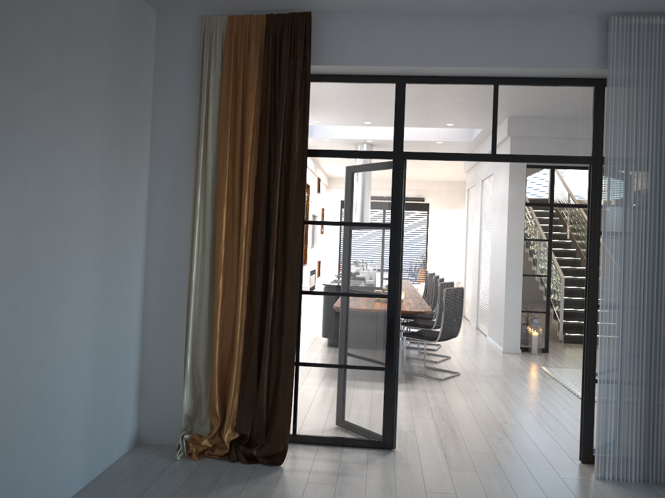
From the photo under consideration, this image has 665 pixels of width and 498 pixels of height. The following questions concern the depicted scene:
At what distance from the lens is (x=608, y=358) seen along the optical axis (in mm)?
3779

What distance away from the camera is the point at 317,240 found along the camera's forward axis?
13.8 feet

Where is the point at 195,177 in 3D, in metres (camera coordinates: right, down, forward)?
(-0.95, -0.40, 4.02)

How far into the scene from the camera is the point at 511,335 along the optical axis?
8.15m

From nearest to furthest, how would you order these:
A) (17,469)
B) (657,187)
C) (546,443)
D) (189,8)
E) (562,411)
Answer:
(17,469), (657,187), (189,8), (546,443), (562,411)

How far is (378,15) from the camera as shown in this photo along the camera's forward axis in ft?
13.0

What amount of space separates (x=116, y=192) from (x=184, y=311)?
3.20 ft

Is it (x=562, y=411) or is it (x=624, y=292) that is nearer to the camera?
(x=624, y=292)

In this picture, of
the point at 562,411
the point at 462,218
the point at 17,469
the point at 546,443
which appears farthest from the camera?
the point at 462,218

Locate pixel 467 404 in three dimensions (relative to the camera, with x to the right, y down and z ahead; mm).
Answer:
(1268, 1604, 5391)

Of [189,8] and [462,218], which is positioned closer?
[189,8]

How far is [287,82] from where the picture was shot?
394 centimetres

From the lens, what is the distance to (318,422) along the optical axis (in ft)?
13.7

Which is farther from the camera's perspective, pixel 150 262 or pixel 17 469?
pixel 150 262

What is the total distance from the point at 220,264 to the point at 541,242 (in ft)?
19.1

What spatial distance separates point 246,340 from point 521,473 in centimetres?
202

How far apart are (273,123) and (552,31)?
198 cm

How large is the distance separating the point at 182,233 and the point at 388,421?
1995mm

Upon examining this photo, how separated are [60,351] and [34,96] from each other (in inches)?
51.5

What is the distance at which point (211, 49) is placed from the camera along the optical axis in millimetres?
4056

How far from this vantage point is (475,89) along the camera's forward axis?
413 centimetres

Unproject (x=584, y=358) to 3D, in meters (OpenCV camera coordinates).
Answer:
(1.77, 0.88, 4.04)

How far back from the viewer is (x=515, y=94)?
13.5 feet
